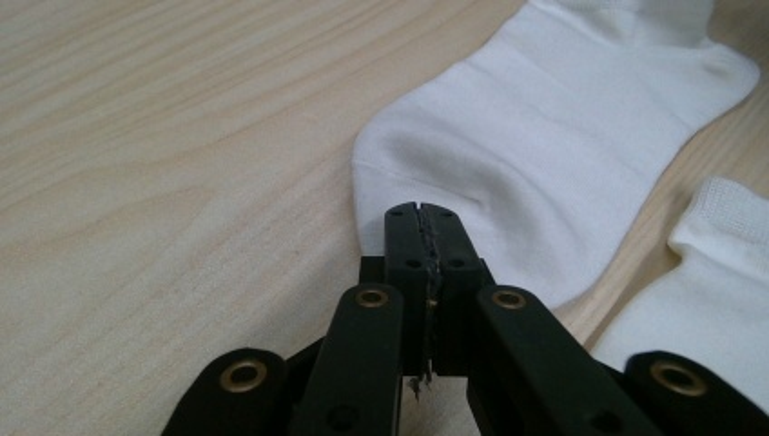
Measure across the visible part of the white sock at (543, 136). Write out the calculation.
Real span ≈ 8.9 cm
Endpoints: (480, 49), (619, 240)
Span in pixels = √((619 - 480)² + (240 - 49)²) = 236 px
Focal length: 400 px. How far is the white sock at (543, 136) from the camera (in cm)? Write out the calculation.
Depth = focal length × real span / span in pixels = 400 × 8.9 / 236 = 15.1 cm
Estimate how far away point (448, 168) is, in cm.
11.1
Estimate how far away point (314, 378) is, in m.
0.05
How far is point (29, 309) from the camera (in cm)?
9.8
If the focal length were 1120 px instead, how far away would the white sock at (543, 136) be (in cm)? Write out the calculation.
Depth = focal length × real span / span in pixels = 1120 × 8.9 / 236 = 42.2 cm
